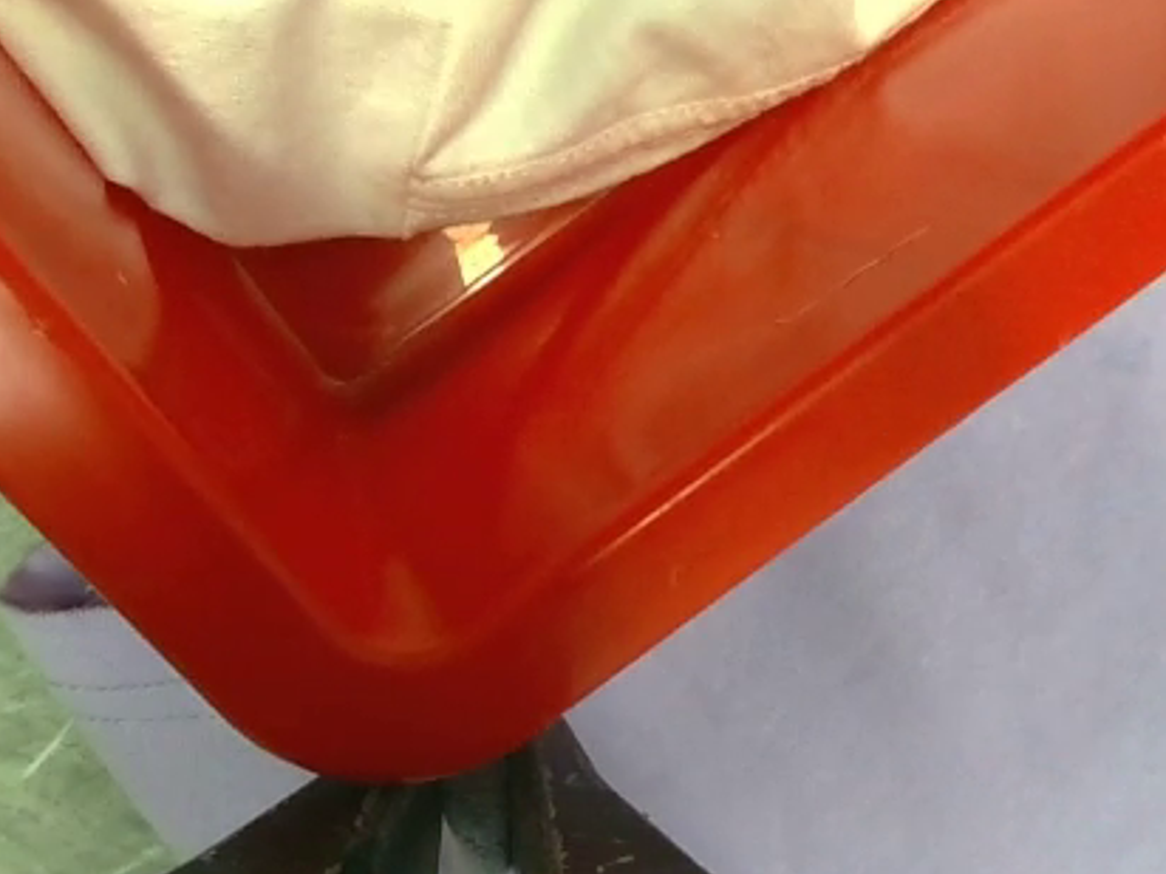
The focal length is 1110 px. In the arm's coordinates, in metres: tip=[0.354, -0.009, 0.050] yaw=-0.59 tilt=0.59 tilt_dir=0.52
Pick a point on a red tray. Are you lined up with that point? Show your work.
Red tray: pixel (397, 487)
Where the gripper would land: (422, 604)
Gap right in the picture ≈ -0.010 m
Gap up in the picture ≈ 0.032 m
Picture right, in the arm's axes = (cos(yaw), sin(yaw)) = (cos(-0.59), sin(-0.59)) = (0.831, -0.556)
Picture up, in the arm's axes = (-sin(yaw), cos(yaw)) = (0.556, 0.831)
Move = gap right × picture right + gap up × picture up = -0.010 × (0.831, -0.556) + 0.032 × (0.556, 0.831) = (0.009, 0.032) m
Target = tip + move = (0.354, -0.009) + (0.009, 0.032) = (0.363, 0.023) m
Length of the move = √(0.009² + 0.032²) = 0.033 m
Lined up (within 0.02 m)? 0.033 ≥ 0.02, so no
